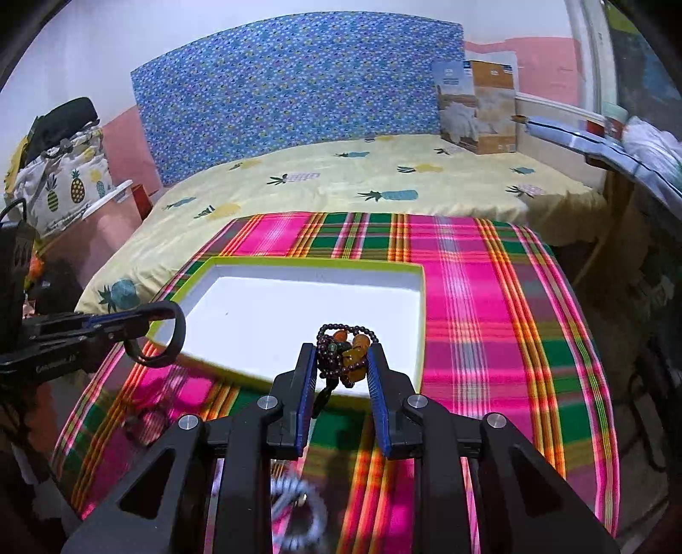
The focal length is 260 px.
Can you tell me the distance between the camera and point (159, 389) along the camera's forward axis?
8.28 inches

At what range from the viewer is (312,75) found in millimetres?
1045

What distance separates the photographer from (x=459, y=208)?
590 mm

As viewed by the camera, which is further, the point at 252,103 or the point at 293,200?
the point at 252,103

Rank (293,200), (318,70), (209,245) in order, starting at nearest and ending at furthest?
1. (209,245)
2. (293,200)
3. (318,70)

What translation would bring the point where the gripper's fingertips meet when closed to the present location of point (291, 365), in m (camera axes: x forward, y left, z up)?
(0.097, 0.044, -0.034)

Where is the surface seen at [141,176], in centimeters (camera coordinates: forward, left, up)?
(111.0, 115.9, 64.1)

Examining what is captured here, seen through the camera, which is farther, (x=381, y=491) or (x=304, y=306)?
(x=304, y=306)

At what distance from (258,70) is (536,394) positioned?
157.3 cm

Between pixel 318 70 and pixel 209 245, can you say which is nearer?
pixel 209 245

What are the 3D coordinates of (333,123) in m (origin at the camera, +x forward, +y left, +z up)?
(1.245, 0.035, 0.895)

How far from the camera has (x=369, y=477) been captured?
0.477 ft

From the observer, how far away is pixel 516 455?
4.9cm

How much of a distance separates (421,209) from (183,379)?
591mm

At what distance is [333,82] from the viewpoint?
109.1 cm

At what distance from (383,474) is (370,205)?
23.34 inches

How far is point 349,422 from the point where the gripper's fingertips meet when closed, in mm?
85

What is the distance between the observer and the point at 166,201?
1.00 meters

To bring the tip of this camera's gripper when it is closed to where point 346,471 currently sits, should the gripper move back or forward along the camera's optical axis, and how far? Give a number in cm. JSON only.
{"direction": "forward", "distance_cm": 2.2}

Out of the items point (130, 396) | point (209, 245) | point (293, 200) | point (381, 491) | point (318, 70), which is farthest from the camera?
point (318, 70)

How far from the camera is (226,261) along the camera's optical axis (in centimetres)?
32.9

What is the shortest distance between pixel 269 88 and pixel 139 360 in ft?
4.69

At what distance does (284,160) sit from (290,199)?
1.799ft

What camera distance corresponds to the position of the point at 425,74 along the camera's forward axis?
3.594 feet

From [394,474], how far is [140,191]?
157.8 centimetres

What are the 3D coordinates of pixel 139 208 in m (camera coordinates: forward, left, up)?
(1.035, 1.045, 0.406)

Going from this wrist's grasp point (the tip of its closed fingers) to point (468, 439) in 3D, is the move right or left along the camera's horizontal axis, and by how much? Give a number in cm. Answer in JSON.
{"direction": "right", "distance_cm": 3.7}
